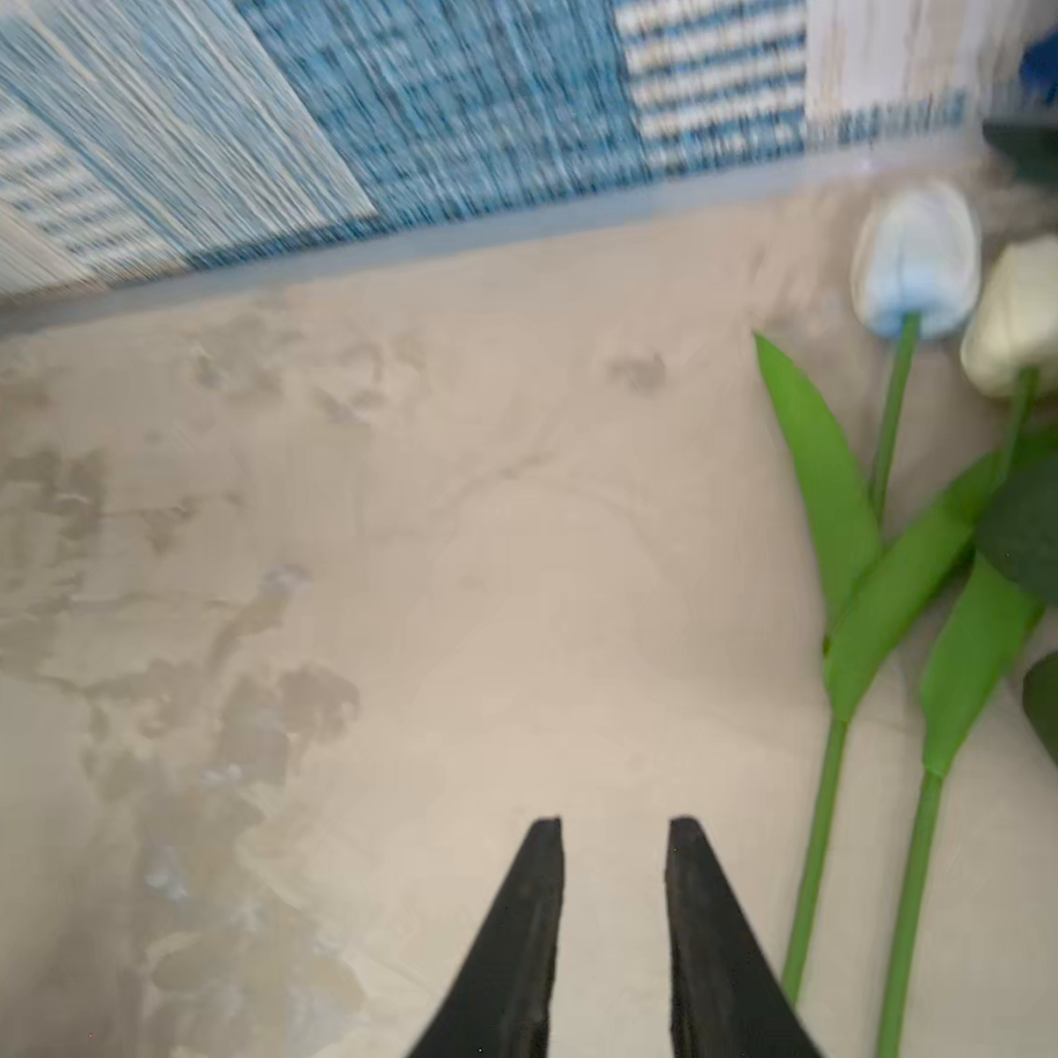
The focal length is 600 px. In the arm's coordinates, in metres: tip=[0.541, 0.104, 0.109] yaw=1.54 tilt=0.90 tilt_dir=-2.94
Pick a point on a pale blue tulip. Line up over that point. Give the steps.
Pale blue tulip: at (918, 261)
Spot straight below the gripper: (692, 829)
Offset right in the image ≈ 0.080 m
Offset up in the image ≈ 0.143 m
Image right, in the arm's axes = (cos(yaw), sin(yaw)) = (cos(1.54), sin(1.54)) = (0.031, 1.000)
Image up, in the arm's axes = (-sin(yaw), cos(yaw)) = (-1.000, 0.031)
Move = offset right × image right + offset up × image up = 0.080 × (0.031, 1.000) + 0.143 × (-1.000, 0.031) = (-0.141, 0.084) m
Target = tip + move = (0.541, 0.104) + (-0.141, 0.084) = (0.400, 0.188) m
Length of the move = √((-0.141)² + 0.084²) = 0.164 m
Lined up before moving (within 0.02 m)? 0.164 ≥ 0.02, so no
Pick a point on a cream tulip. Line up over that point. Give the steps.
Cream tulip: at (1028, 311)
Spot straight below the gripper: (692, 829)
Offset right in the image ≈ 0.104 m
Offset up in the image ≈ 0.122 m
Image right, in the arm's axes = (cos(yaw), sin(yaw)) = (cos(1.54), sin(1.54)) = (0.031, 1.000)
Image up, in the arm's axes = (-sin(yaw), cos(yaw)) = (-1.000, 0.031)
Move = offset right × image right + offset up × image up = 0.104 × (0.031, 1.000) + 0.122 × (-1.000, 0.031) = (-0.119, 0.108) m
Target = tip + move = (0.541, 0.104) + (-0.119, 0.108) = (0.422, 0.212) m
Length of the move = √((-0.119)² + 0.108²) = 0.161 m
Lined up before moving (within 0.02 m)? 0.161 ≥ 0.02, so no
